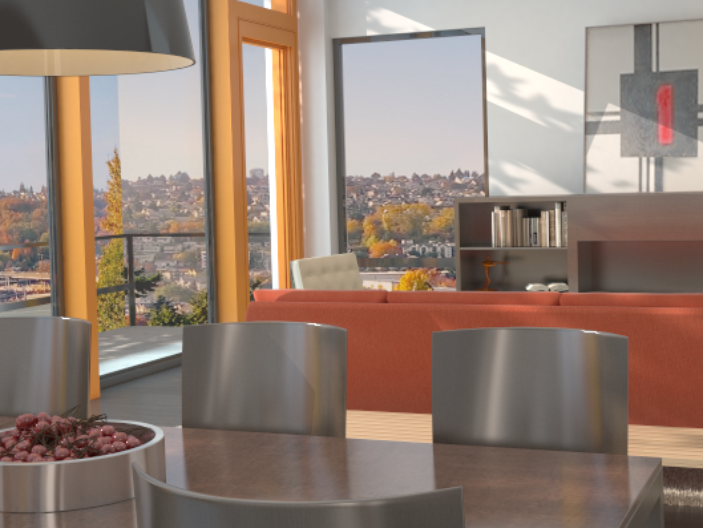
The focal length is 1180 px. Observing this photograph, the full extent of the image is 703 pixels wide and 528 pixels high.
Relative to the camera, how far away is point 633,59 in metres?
9.12

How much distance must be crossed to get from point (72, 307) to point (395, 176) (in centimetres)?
366

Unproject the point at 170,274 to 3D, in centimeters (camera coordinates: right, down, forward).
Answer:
(-133, 8, 869)

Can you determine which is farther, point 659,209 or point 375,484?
point 659,209

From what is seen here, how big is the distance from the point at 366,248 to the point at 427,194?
74 centimetres

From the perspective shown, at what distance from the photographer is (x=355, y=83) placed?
10.3 metres

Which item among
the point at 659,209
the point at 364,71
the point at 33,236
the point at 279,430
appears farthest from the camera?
the point at 364,71

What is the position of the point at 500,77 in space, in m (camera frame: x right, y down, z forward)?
(1.24, -1.55, 9.73)

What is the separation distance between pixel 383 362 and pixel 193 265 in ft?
13.5

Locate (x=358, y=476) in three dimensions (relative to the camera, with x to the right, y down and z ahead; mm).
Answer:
(14, 452, 2530)

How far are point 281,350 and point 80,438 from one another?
0.80 m

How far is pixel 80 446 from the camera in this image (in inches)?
97.1

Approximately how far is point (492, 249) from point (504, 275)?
59cm

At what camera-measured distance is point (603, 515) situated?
7.20 ft

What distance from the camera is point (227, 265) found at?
9.22 meters

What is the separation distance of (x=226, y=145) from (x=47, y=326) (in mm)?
5787

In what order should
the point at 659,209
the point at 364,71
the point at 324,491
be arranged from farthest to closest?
the point at 364,71 → the point at 659,209 → the point at 324,491

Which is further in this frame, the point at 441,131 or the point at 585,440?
the point at 441,131

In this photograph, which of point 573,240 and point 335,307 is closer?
point 335,307

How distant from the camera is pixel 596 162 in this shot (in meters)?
9.16

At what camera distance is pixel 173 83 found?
8697 mm

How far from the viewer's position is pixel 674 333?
15.1 ft

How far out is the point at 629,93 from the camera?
911cm
